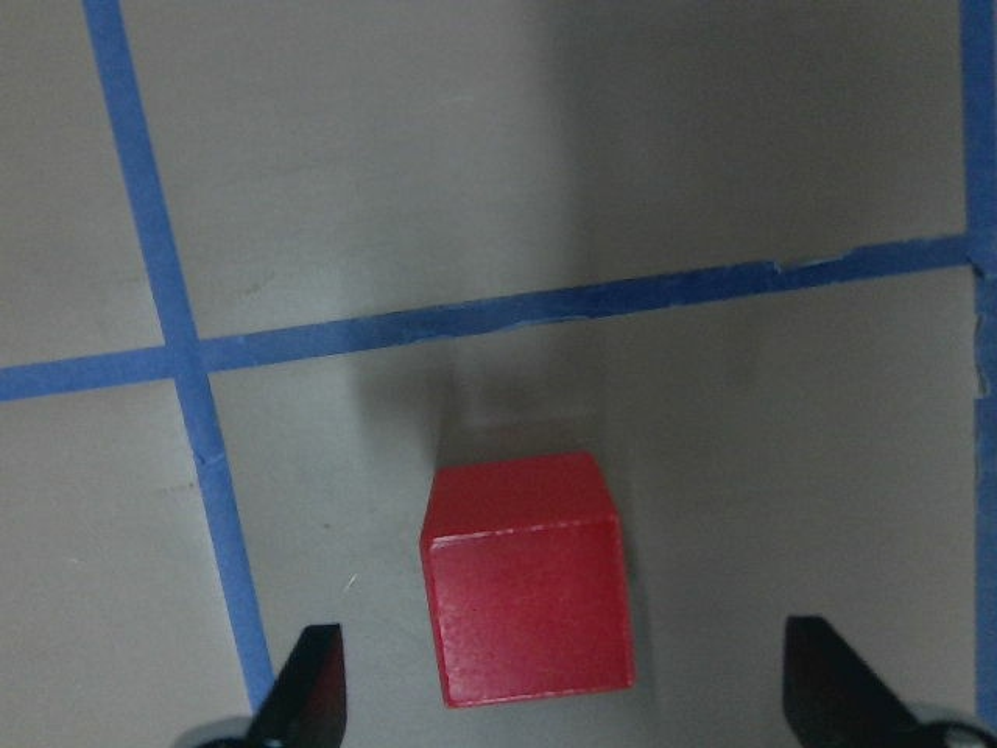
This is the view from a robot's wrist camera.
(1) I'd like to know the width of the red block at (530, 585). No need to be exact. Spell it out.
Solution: Five centimetres.
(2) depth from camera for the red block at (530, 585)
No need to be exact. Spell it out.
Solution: Eighteen centimetres.
